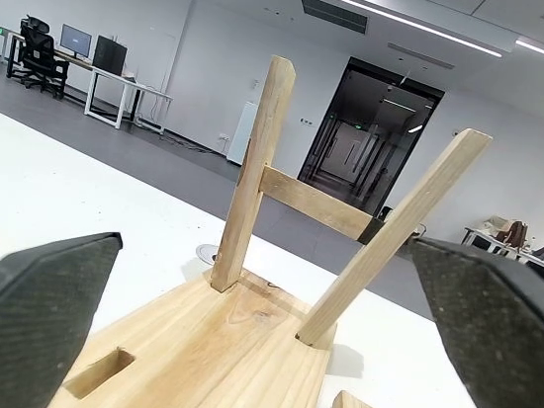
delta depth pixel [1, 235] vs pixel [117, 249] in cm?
15.2 cm
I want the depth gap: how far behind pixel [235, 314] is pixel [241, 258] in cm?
4.8 cm
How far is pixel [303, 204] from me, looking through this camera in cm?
26.5 cm
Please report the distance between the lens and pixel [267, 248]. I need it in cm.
46.2 cm
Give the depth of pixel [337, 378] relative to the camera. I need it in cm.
24.6 cm
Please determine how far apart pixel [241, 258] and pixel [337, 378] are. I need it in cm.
13.6 cm
